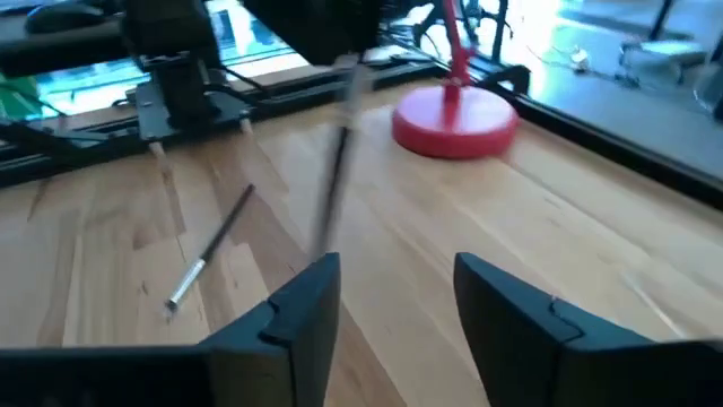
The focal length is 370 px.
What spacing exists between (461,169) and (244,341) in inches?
13.70

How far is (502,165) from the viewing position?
1.257 feet

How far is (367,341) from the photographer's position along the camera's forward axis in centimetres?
23.2

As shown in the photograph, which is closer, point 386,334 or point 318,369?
point 318,369

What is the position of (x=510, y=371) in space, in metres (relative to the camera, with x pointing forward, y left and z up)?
(0.075, -0.029, -0.034)

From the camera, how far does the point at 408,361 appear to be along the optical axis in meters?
0.221

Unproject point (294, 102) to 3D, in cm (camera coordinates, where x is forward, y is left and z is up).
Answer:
(50.2, 10.2, 13.9)

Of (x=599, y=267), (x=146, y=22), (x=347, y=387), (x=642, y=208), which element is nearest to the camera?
(x=347, y=387)

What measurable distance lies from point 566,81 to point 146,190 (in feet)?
9.757

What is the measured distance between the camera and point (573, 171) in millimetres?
369

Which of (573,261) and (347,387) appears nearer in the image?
(347,387)

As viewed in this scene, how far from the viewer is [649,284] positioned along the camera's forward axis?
0.257 metres

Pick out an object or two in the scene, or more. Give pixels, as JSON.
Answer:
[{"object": "thin brush", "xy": [336, 170]}]

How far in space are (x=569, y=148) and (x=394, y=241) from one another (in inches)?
9.56

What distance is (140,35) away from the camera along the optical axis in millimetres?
364

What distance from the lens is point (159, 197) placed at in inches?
14.27

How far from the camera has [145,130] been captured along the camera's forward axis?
16.80 inches

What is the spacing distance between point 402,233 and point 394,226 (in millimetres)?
11
